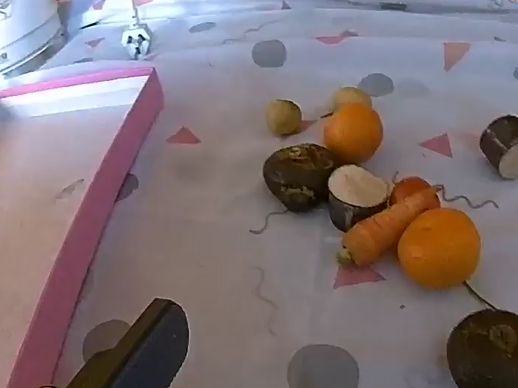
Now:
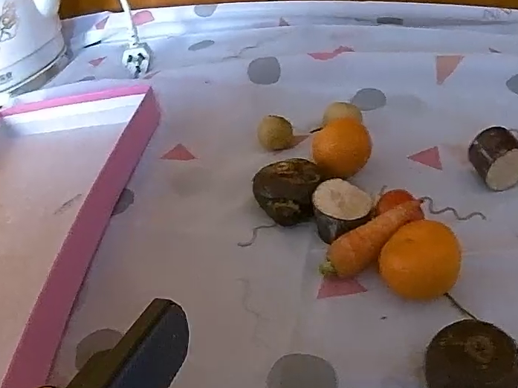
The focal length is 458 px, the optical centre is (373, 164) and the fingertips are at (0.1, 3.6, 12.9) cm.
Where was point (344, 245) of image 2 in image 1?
[361, 232]
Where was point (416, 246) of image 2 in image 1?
[434, 234]
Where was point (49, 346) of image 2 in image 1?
[55, 338]
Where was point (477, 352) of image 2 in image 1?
[500, 341]
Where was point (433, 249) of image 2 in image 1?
[452, 237]
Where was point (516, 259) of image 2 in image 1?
out of view
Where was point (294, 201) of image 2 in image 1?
[309, 187]
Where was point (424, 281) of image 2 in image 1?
[443, 269]
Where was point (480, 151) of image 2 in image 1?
[493, 139]
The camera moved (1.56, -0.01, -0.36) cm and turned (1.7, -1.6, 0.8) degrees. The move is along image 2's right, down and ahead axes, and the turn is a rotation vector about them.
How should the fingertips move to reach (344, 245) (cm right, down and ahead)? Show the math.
In image 1: (361, 232)
Lens distortion: small
Without the rotation = (361, 232) rotated by (-1.7, 1.6, -0.8) degrees = (375, 246)
Parallax in x = 375 - 344 = 31 px
Pixels from centre = 375 - 373 = 2 px
Depth = (focal length * move right - pixels from centre * move ahead) / parallax = (458 * 1.56 - 2 * (-0.36)) / 31 = (714.48 - (-0.72)) / 31 = 715.2 / 31 = 23.1 cm
Right of the camera = (x - centre x) * depth / focal length = (344 - 373) * 23.1 / 458 = -1.5 cm
Down from the camera = (y - centre y) * depth / focal length = (245 - 164) * 23.1 / 458 = 4.1 cm
From the fingertips = (right, down, depth) - fingertips = (-1.5, 4.1, 23.1) - (0.1, 3.6, 12.9) = (-1.6, 0.5, 10.2) cm
Would closing now pinch that exact spot? no
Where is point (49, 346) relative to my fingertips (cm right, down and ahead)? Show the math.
In image 1: (55, 338)
Lens distortion: too large to triangulate
Depth by eye: about 17.4 cm
Right of the camera: about -16.3 cm
Down from the camera: about 9.1 cm
From the fingertips = (right, down, depth) - fingertips = (-16.3, 9.1, 17.4) - (0.1, 3.6, 12.9) = (-16.4, 5.5, 4.5) cm
Would closing now pinch that exact spot? no
